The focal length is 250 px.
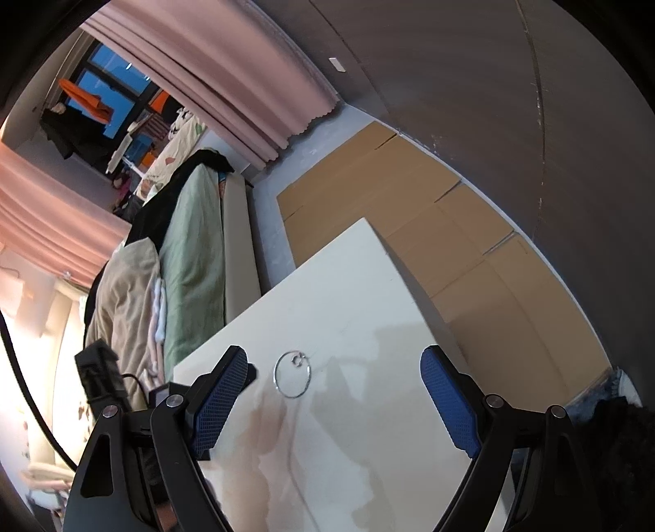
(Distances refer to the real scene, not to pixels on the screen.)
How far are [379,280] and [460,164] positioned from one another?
26.82 inches

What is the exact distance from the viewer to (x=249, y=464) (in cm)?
22.7

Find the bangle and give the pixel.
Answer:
(292, 379)

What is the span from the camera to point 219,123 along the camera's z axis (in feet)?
3.750

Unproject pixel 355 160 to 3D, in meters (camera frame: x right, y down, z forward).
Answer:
(0.112, -0.548, 1.047)

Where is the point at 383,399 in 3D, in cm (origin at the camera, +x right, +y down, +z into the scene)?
(4.2, 9.3, 18.2)

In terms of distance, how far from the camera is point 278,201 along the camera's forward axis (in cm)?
128.0

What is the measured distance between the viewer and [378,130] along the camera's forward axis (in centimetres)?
105.4

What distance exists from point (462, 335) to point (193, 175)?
125.4 centimetres

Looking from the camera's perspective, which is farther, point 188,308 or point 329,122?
point 329,122

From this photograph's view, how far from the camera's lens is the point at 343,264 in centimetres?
25.7

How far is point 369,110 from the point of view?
3.528 feet

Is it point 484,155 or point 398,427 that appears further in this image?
point 484,155

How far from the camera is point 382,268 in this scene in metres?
0.227

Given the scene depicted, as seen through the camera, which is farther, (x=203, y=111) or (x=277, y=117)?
(x=277, y=117)

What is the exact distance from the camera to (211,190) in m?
0.996

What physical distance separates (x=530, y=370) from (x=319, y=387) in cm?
51.3

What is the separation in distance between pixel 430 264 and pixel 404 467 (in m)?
0.600
